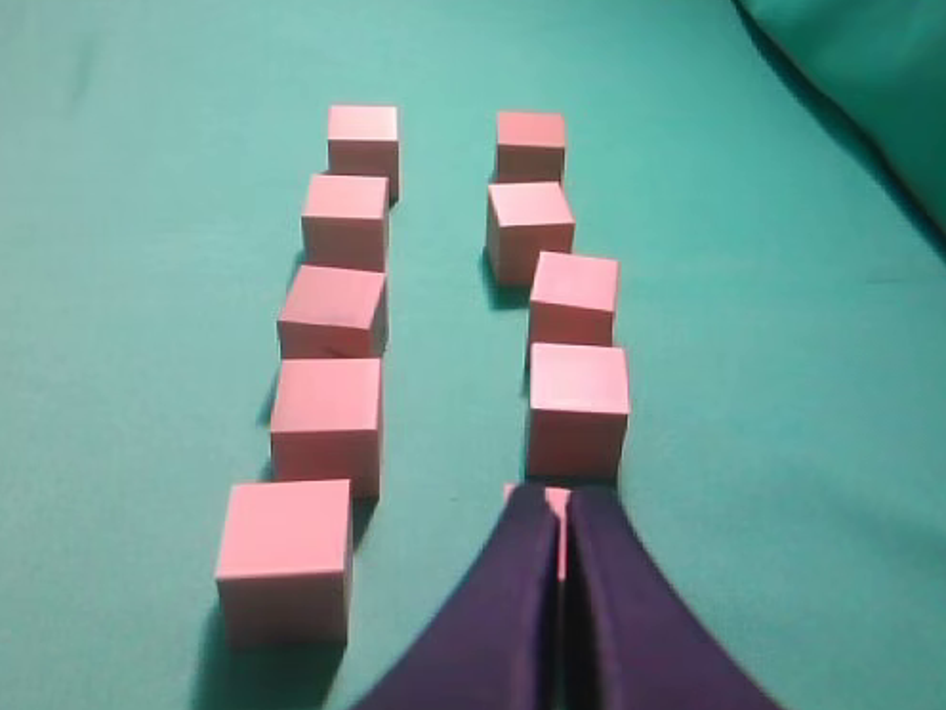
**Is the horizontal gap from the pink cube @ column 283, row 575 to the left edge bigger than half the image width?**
No.

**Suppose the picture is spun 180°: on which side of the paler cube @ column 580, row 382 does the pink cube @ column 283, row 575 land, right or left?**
Right.

